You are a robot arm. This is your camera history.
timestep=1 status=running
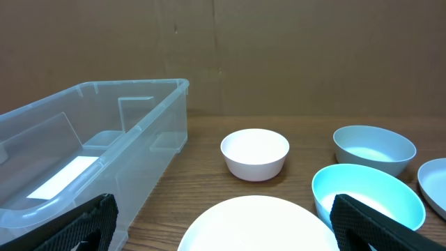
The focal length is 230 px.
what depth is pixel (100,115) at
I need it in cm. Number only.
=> 55.0
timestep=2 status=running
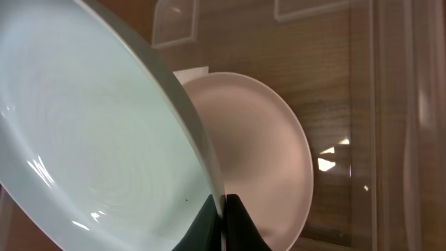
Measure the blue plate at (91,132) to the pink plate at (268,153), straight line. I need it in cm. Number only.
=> 13.8
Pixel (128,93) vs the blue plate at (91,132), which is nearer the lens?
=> pixel (128,93)
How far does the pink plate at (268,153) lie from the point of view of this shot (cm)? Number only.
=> 19.9
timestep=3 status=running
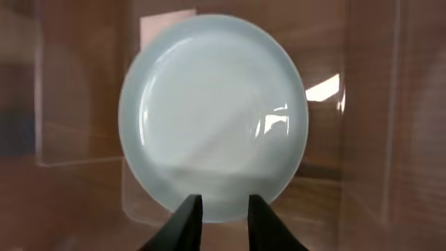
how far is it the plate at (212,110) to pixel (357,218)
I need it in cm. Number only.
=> 15.4
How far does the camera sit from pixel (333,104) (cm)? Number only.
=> 18.8
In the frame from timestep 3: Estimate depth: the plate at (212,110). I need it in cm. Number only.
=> 21.2
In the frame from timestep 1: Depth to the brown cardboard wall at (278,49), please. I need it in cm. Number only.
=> 54.2
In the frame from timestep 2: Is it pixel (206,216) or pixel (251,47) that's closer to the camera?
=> pixel (206,216)
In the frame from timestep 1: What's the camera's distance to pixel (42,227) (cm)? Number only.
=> 6.5
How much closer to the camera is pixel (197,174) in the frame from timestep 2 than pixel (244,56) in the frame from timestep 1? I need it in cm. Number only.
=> 45.2
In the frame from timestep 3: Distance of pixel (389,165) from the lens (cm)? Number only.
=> 17.6
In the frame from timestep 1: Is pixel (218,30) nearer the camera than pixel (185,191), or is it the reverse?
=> pixel (185,191)
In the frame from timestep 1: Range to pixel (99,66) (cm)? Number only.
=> 63.8
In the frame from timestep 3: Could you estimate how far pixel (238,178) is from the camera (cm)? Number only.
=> 20.4
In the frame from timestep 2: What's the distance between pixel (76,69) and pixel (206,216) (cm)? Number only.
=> 10.6
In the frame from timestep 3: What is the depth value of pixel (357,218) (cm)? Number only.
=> 18.5
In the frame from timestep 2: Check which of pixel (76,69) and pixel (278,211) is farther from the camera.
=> pixel (278,211)
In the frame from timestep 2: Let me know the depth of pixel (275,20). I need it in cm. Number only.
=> 23.2
